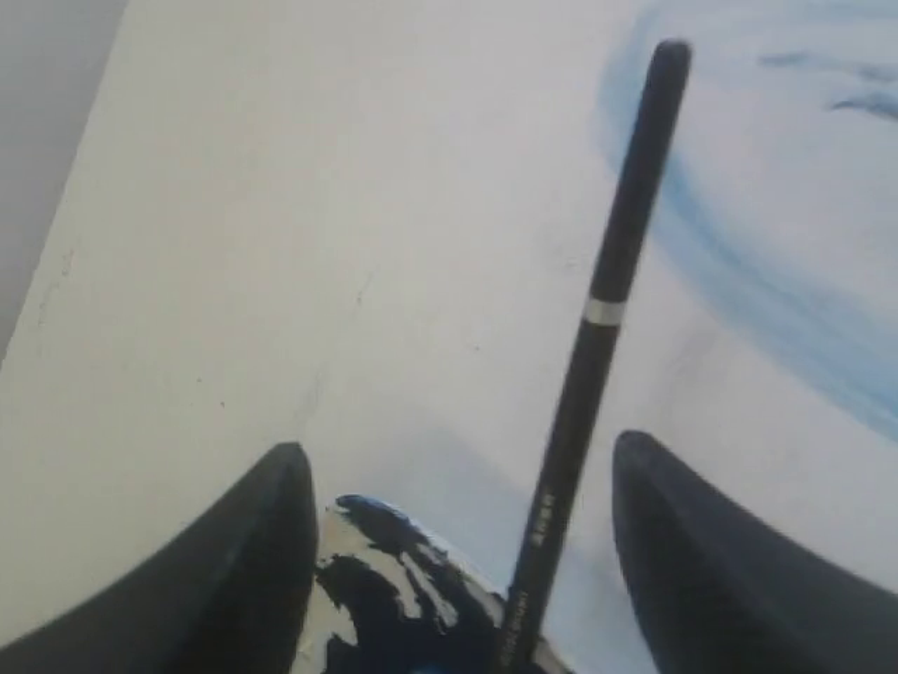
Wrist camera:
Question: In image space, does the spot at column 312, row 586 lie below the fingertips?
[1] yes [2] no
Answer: [1] yes

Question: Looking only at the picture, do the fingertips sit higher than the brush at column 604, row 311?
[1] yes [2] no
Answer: [2] no

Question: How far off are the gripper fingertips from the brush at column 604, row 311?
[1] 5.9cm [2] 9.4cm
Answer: [2] 9.4cm

